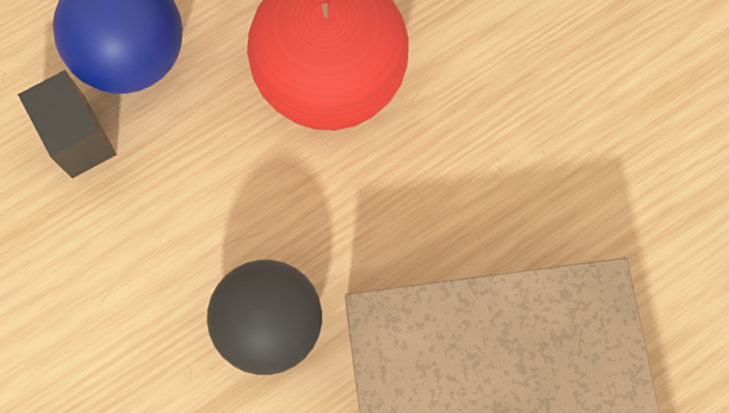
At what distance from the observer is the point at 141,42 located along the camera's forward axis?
474 mm

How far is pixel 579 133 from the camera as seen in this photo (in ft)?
1.711

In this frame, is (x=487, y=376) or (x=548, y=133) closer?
(x=487, y=376)

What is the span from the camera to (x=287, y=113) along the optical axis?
47.9cm

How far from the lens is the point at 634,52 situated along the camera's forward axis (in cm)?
53.5

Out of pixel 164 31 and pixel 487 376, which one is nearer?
pixel 487 376

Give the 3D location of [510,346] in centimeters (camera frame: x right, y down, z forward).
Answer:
(6.9, 6.6, 44.5)

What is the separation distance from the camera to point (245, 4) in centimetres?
54.1

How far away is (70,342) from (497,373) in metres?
0.221

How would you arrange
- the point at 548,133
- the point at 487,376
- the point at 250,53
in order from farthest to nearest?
the point at 548,133, the point at 250,53, the point at 487,376

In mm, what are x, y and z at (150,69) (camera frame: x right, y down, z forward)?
(-110, -71, 486)

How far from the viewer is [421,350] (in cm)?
44.4

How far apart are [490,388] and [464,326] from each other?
0.031m

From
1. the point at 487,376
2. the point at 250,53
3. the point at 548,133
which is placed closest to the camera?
the point at 487,376

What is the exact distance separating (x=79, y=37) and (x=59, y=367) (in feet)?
0.554

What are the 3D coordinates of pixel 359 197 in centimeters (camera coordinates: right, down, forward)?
(-0.3, -0.5, 51.1)

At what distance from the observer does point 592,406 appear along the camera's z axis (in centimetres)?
43.8

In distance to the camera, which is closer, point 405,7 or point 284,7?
point 284,7

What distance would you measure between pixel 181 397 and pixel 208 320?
0.180 ft

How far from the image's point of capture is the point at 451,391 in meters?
0.440

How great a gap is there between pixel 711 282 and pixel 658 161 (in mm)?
71

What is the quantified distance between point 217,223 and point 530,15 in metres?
0.213

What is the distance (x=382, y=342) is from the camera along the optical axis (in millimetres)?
445
